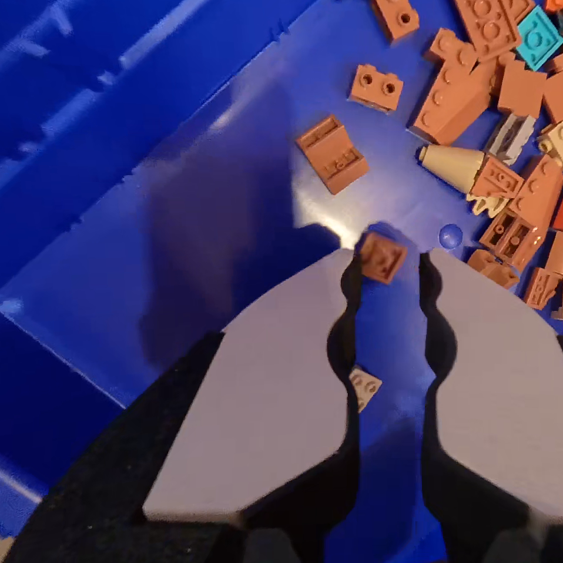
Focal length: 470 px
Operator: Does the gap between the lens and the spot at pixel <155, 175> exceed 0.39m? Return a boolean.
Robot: False
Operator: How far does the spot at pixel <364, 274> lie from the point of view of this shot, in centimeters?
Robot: 17.3cm or so.
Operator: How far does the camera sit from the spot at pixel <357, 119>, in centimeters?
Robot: The depth is 16.7cm.
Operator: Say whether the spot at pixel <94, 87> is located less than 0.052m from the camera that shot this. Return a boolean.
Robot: False
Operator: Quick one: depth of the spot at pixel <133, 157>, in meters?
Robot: That's 0.166m.
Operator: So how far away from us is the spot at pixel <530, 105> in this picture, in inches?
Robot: 6.1in.
